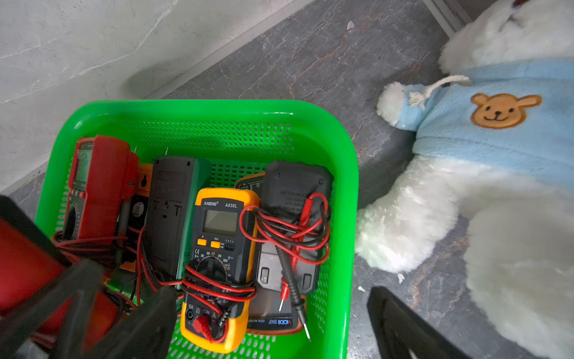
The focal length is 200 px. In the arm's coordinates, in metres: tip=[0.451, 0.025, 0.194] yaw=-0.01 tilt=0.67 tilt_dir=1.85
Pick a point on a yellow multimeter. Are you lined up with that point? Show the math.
Yellow multimeter: at (220, 249)
Going straight down, the gripper lands at: (299, 259)
Gap right in the image ≈ -0.077 m
Gap up in the image ≈ 0.004 m
Image right, in the arm's axes = (cos(yaw), sin(yaw)) = (cos(-0.01), sin(-0.01)) = (1.000, -0.010)
Image up, in the arm's axes = (-sin(yaw), cos(yaw)) = (0.010, 1.000)
Move = gap right × image right + gap up × image up = -0.077 × (1.000, -0.010) + 0.004 × (0.010, 1.000) = (-0.077, 0.005) m
Target = tip + move = (0.451, 0.025) + (-0.077, 0.005) = (0.374, 0.030) m
Distance to move = √((-0.077)² + 0.005²) = 0.077 m
Lined up (within 0.02 m)? 0.077 ≥ 0.02, so no
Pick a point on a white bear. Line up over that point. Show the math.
White bear: at (497, 155)
Going straight down, the gripper lands at: (299, 259)
Gap right in the image ≈ 0.165 m
Gap up in the image ≈ 0.082 m
Image right, in the arm's axes = (cos(yaw), sin(yaw)) = (cos(-0.01), sin(-0.01)) = (1.000, -0.010)
Image up, in the arm's axes = (-sin(yaw), cos(yaw)) = (0.010, 1.000)
Move = gap right × image right + gap up × image up = 0.165 × (1.000, -0.010) + 0.082 × (0.010, 1.000) = (0.166, 0.080) m
Target = tip + move = (0.451, 0.025) + (0.166, 0.080) = (0.617, 0.105) m
Distance to move = √(0.166² + 0.080²) = 0.184 m
Already lined up (within 0.02 m)? 0.184 ≥ 0.02, so no
